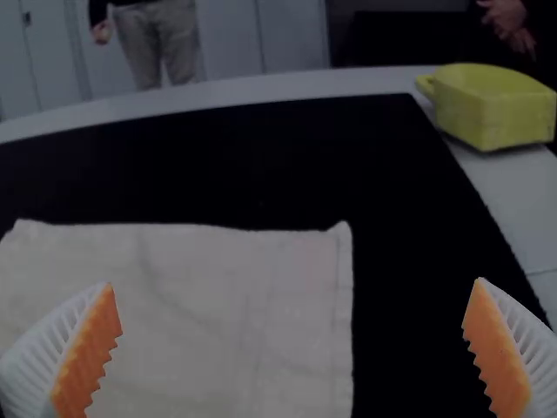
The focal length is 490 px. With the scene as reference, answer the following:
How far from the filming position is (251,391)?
0.313m

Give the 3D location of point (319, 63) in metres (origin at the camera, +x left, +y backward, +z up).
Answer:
(-0.257, -3.397, 1.142)

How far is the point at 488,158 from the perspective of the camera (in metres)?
0.611

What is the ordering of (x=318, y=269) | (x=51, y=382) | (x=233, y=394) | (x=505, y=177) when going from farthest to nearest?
(x=505, y=177) → (x=318, y=269) → (x=233, y=394) → (x=51, y=382)

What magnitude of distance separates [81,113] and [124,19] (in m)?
1.019

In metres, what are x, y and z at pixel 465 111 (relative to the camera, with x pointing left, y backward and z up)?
(-0.248, -0.606, 0.147)

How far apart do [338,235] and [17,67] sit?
3987 millimetres

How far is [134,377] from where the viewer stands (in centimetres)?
32.7

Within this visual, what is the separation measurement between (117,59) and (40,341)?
12.244 ft

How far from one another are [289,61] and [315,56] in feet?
0.647

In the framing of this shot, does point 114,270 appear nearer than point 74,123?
Yes

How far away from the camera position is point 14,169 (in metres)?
0.734

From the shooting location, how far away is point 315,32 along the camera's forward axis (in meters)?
3.270

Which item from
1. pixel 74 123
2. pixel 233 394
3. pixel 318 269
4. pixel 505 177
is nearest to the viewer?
pixel 233 394

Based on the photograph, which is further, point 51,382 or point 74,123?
point 74,123

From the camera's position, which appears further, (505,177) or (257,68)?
(257,68)

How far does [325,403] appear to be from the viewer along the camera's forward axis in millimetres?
298

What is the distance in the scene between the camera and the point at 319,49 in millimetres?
3341

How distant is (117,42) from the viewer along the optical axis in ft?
10.829

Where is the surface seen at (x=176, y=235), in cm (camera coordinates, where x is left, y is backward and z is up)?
(11.3, -49.2, -1.8)

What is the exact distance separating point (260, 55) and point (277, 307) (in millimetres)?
3253

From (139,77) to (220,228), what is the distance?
1.757 meters

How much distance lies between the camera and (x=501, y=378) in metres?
0.096
